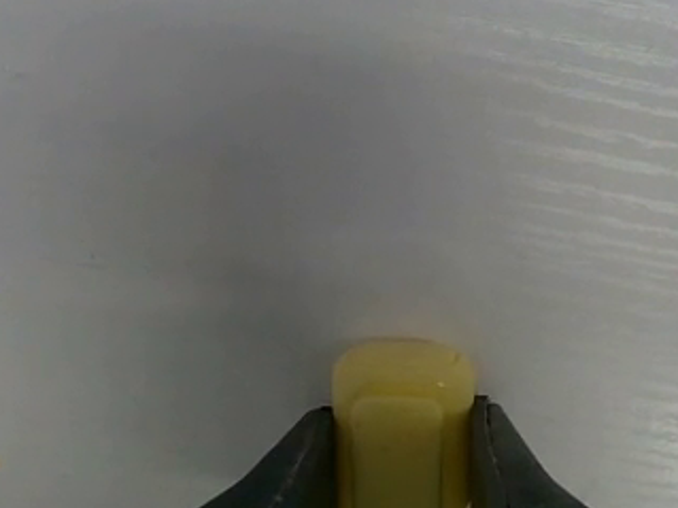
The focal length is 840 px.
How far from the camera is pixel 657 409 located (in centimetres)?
14.4

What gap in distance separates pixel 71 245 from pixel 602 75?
9.2 cm

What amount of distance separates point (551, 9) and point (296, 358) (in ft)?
0.235

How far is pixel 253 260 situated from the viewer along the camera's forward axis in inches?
5.73

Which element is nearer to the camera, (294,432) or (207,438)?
(294,432)

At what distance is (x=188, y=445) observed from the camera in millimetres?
156

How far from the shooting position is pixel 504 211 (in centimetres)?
13.8

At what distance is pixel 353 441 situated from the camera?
0.135m

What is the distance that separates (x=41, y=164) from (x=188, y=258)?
0.092ft

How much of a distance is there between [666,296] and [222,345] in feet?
0.254

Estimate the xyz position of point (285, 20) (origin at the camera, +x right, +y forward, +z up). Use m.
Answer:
(-0.008, 0.135, 0.036)

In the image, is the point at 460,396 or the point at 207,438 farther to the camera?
the point at 207,438

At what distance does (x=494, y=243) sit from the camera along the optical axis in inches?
5.51

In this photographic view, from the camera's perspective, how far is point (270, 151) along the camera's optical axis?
0.141 metres

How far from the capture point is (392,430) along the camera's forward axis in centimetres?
13.3

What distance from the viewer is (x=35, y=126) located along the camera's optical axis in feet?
0.473

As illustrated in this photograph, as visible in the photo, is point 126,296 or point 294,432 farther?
point 126,296

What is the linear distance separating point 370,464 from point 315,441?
16 mm

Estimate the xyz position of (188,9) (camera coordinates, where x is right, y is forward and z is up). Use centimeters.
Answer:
(-2.3, 13.7, 3.8)

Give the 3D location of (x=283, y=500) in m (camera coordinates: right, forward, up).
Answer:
(-0.006, 0.099, -0.029)

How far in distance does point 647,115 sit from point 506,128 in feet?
0.074
